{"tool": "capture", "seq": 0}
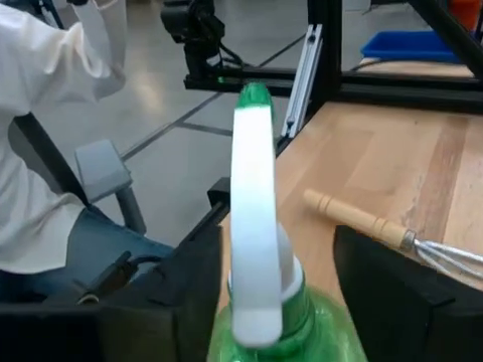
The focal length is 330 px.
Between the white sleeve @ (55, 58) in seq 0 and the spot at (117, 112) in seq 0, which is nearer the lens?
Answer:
The white sleeve @ (55, 58) in seq 0 is closest.
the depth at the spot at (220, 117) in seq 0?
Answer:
The depth is 248.9 centimeters.
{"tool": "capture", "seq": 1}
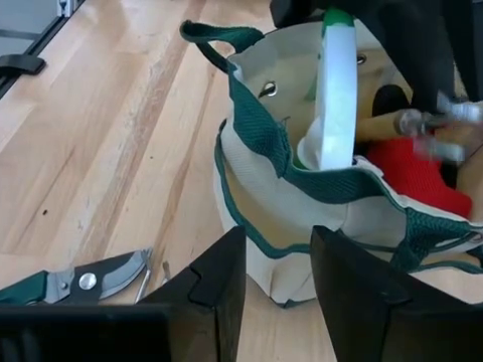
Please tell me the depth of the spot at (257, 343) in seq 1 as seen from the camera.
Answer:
About 22.3 centimeters from the camera.
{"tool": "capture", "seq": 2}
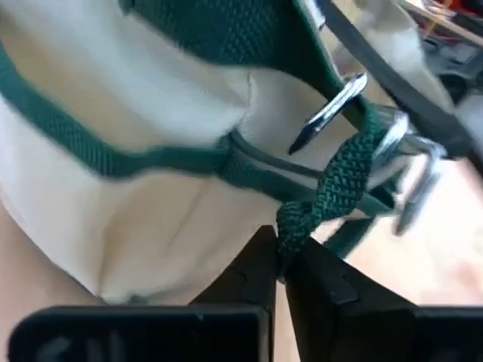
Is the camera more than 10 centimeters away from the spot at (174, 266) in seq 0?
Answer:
no
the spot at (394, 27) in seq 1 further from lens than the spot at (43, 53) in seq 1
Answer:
no
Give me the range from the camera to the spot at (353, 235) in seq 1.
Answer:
Close to 13.6 centimeters.
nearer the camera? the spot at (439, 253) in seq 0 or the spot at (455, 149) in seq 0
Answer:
The spot at (439, 253) in seq 0, it seems.
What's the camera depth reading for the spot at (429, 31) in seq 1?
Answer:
Estimated at 13.7 centimeters.
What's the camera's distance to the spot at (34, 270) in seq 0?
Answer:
The spot at (34, 270) in seq 0 sits about 60.2 centimeters away.
